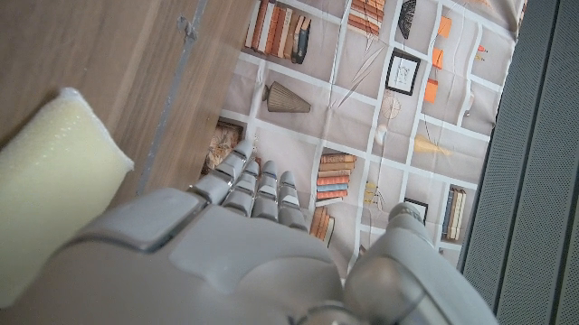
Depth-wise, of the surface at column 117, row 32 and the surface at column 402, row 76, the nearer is the surface at column 117, row 32.
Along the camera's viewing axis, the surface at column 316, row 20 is 21.9 inches out.
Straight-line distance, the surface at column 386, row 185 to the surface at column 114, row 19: 25.5 inches.
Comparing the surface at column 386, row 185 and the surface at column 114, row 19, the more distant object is the surface at column 386, row 185.
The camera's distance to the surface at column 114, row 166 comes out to 6.2 inches.
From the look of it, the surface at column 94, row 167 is 5.5 inches from the camera.
